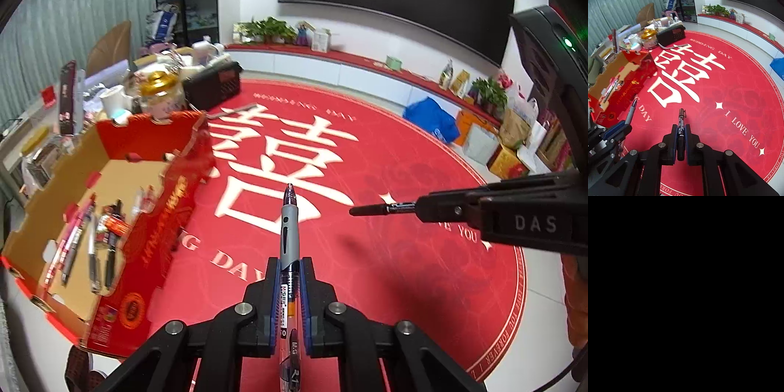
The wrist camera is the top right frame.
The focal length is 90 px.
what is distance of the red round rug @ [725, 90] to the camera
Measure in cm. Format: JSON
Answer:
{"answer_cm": 26.6}
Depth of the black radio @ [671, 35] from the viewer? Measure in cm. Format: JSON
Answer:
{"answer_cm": 40.3}
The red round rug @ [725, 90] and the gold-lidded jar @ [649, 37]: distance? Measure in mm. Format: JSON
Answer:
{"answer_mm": 446}
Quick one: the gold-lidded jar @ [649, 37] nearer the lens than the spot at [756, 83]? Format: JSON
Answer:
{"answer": false}
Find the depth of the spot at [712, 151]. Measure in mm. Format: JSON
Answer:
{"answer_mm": 68}
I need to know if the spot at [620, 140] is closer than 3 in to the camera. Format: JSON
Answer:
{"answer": false}
